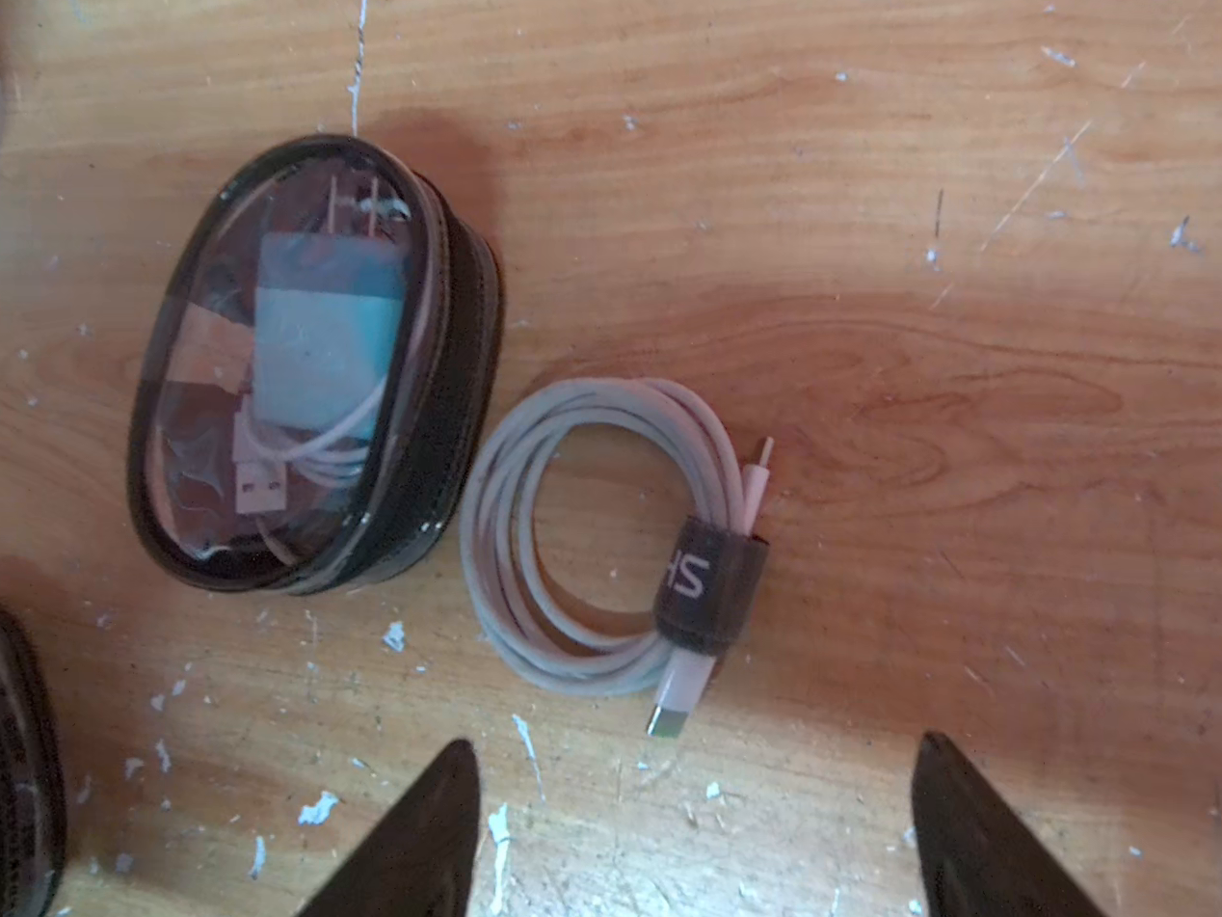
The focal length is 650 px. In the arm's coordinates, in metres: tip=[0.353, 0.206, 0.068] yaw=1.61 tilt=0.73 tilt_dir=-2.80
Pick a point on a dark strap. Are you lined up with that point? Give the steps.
Dark strap: at (701, 579)
Going straight down, the gripper lands at: (764, 700)
Error right in the image ≈ -0.010 m
Error up in the image ≈ 0.025 m
Image right, in the arm's axes = (cos(yaw), sin(yaw)) = (cos(1.61), sin(1.61)) = (-0.039, 0.999)
Image up, in the arm's axes = (-sin(yaw), cos(yaw)) = (-0.999, -0.039)
Move = error right × image right + error up × image up = -0.010 × (-0.039, 0.999) + 0.025 × (-0.999, -0.039) = (-0.025, -0.011) m
Goal = tip + move = (0.353, 0.206) + (-0.025, -0.011) = (0.328, 0.195) m
Length of the move = √((-0.025)² + (-0.011)²) = 0.027 m
Lined up (within 0.02 m)? 0.027 ≥ 0.02, so no
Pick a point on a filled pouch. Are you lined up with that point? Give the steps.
Filled pouch: at (315, 359)
Going straight down, the gripper lands at: (764, 700)
Error right in the image ≈ -0.105 m
Error up in the image ≈ 0.072 m
Image right, in the arm's axes = (cos(yaw), sin(yaw)) = (cos(1.61), sin(1.61)) = (-0.039, 0.999)
Image up, in the arm's axes = (-sin(yaw), cos(yaw)) = (-0.999, -0.039)
Move = error right × image right + error up × image up = -0.105 × (-0.039, 0.999) + 0.072 × (-0.999, -0.039) = (-0.068, -0.108) m
Goal = tip + move = (0.353, 0.206) + (-0.068, -0.108) = (0.285, 0.098) m
Length of the move = √((-0.068)² + (-0.108)²) = 0.128 m
Lined up (within 0.02 m)? 0.128 ≥ 0.02, so no
